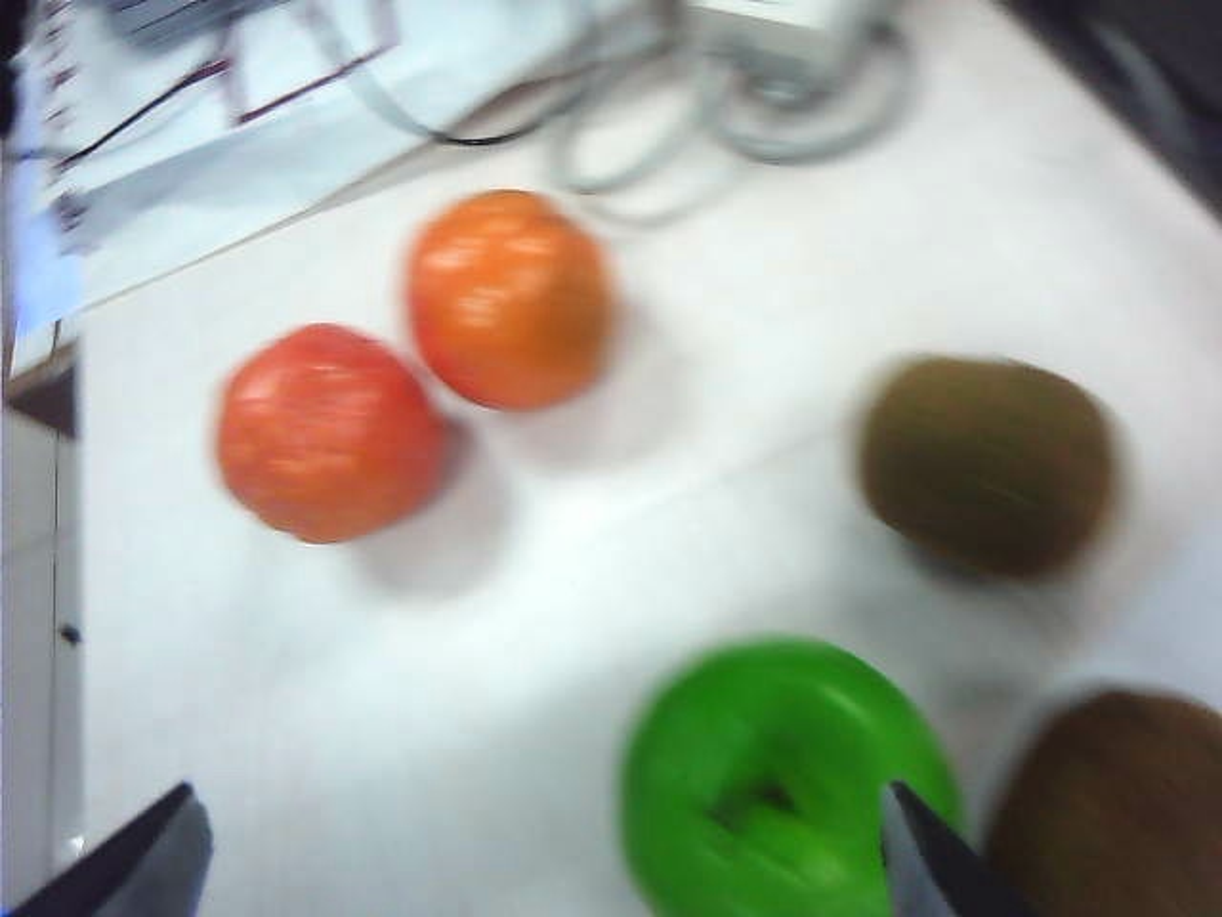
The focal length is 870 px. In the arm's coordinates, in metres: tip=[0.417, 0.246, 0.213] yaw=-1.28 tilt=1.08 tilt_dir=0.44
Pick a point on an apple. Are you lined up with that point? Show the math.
Apple: pixel (766, 753)
Going straight down, the gripper lands at: (713, 870)
Offset right in the picture ≈ 0.013 m
Offset up in the picture ≈ 0.024 m
Picture right, in the arm's axes = (cos(yaw), sin(yaw)) = (cos(-1.28), sin(-1.28)) = (0.287, -0.958)
Picture up, in the arm's axes = (-sin(yaw), cos(yaw)) = (0.958, 0.287)
Move = offset right · picture right + offset up · picture up = 0.013 · (0.287, -0.958) + 0.024 · (0.958, 0.287) = (0.027, -0.006) m
Target = tip + move = (0.417, 0.246) + (0.027, -0.006) = (0.444, 0.240) m
Distance to move = √(0.027² + (-0.006)²) = 0.028 m
Lined up (within 0.02 m)? 0.028 ≥ 0.02, so no
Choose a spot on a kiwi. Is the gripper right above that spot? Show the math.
Kiwi: pixel (986, 453)
Going straight down, the gripper lands at: (713, 870)
Offset right in the picture ≈ 0.072 m
Offset up in the picture ≈ 0.098 m
Picture right, in the arm's axes = (cos(yaw), sin(yaw)) = (cos(-1.28), sin(-1.28)) = (0.287, -0.958)
Picture up, in the arm's axes = (-sin(yaw), cos(yaw)) = (0.958, 0.287)
Move = offset right · picture right + offset up · picture up = 0.072 · (0.287, -0.958) + 0.098 · (0.958, 0.287) = (0.115, -0.041) m
Target = tip + move = (0.417, 0.246) + (0.115, -0.041) = (0.532, 0.205) m
Distance to move = √(0.115² + (-0.041)²) = 0.122 m
Lined up (within 0.02 m)? 0.122 ≥ 0.02, so no
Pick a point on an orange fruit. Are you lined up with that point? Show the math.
Orange fruit: pixel (510, 306)
Going straight down, the gripper lands at: (713, 870)
Offset right in the picture ≈ -0.061 m
Offset up in the picture ≈ 0.163 m
Picture right, in the arm's axes = (cos(yaw), sin(yaw)) = (cos(-1.28), sin(-1.28)) = (0.287, -0.958)
Picture up, in the arm's axes = (-sin(yaw), cos(yaw)) = (0.958, 0.287)
Move = offset right · picture right + offset up · picture up = -0.061 · (0.287, -0.958) + 0.163 · (0.958, 0.287) = (0.139, 0.105) m
Target = tip + move = (0.417, 0.246) + (0.139, 0.105) = (0.556, 0.351) m
Distance to move = √(0.139² + 0.105²) = 0.174 m
Lined up (within 0.02 m)? 0.174 ≥ 0.02, so no
